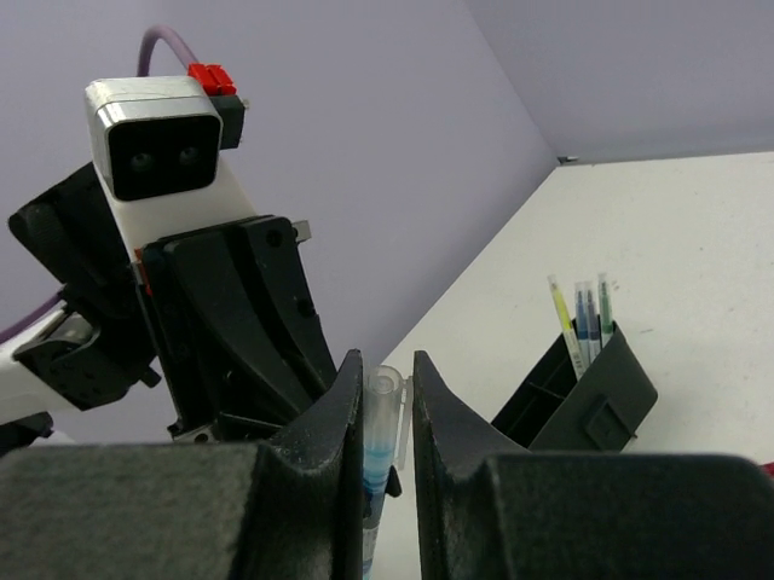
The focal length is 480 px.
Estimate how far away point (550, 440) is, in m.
0.383
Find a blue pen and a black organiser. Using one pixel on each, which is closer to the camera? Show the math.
Blue pen: pixel (582, 325), depth ~ 42.9 cm
Black organiser: pixel (558, 411), depth ~ 38.1 cm
Comparison: 38.1 < 42.9
Answer: black organiser
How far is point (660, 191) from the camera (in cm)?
64.4
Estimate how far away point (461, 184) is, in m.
0.856
